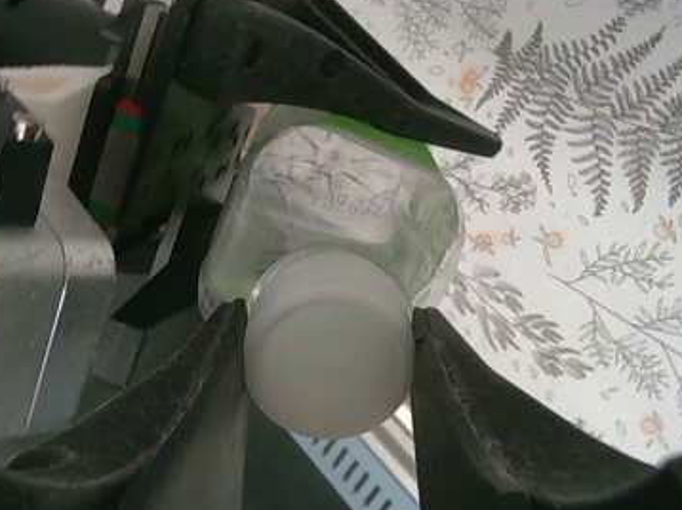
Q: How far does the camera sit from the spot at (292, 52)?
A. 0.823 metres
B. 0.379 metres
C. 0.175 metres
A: C
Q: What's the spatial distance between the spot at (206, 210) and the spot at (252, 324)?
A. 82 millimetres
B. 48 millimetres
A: A
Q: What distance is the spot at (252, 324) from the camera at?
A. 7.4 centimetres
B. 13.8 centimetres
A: B
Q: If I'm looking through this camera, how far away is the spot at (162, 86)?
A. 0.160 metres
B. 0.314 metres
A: A
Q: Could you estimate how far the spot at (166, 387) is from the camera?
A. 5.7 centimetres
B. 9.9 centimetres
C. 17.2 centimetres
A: B
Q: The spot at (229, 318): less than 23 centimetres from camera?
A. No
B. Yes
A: B
